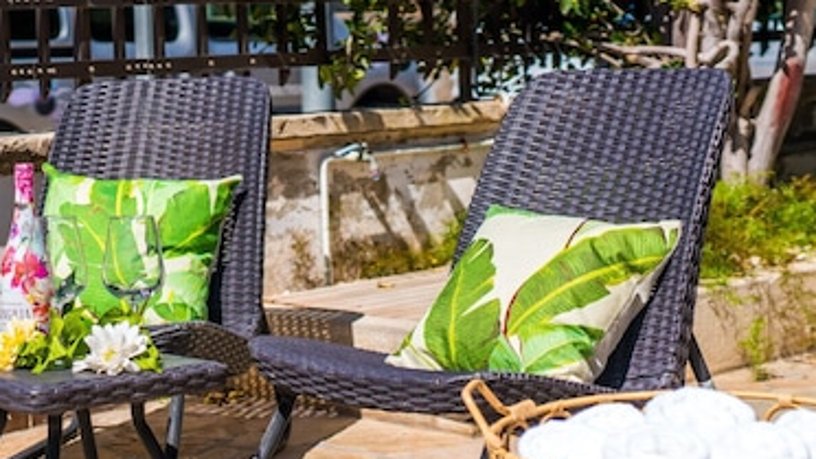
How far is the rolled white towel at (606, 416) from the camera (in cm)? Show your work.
Opposite edges: (572, 423), (635, 406)
Physical span ≈ 8.6 cm
Apparent span = √((635 - 572)² + (423 - 406)²) = 65 px
Focal length ≈ 1900 px
Distance = focal length × physical span / apparent span = 1900 × 8.6 / 65 = 251.4 cm
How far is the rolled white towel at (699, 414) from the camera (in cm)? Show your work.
Opposite edges: (655, 396), (750, 425)
Physical span ≈ 13.0 cm
Apparent span = √((750 - 655)² + (425 - 396)²) = 99 px
Distance = focal length × physical span / apparent span = 1900 × 13.0 / 99 = 249.5 cm
